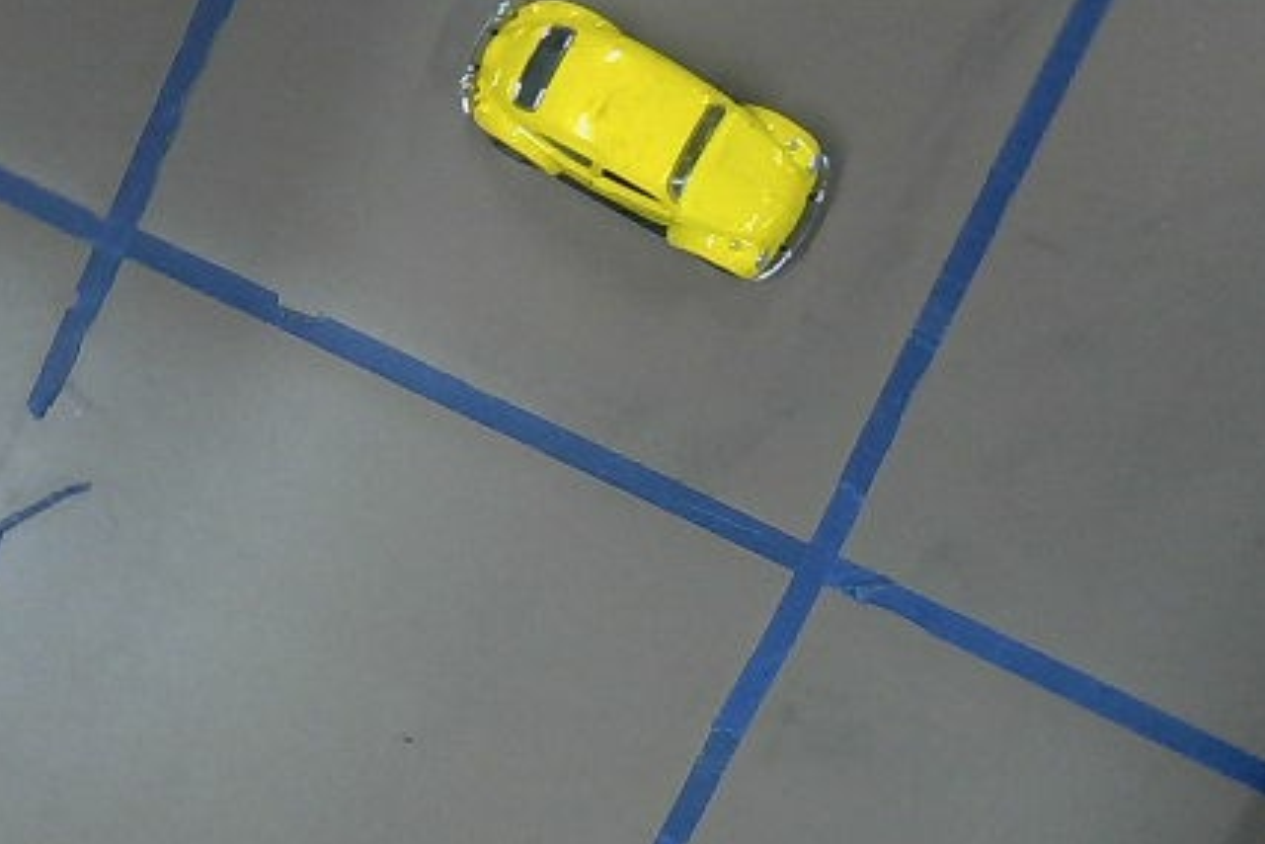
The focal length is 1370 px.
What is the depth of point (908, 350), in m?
0.434
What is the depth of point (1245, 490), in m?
0.436
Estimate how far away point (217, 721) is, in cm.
45.4
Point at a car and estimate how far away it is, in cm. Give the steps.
Location: (567, 93)
Endpoints: (478, 42), (812, 227)
Span in the image = sqrt((812 - 478)^2 + (227 - 42)^2) = 382 px
Actual span ≈ 11.7 cm
Depth = focal length * actual span / span in the image = 1370 * 11.7 / 382 = 42.0 cm
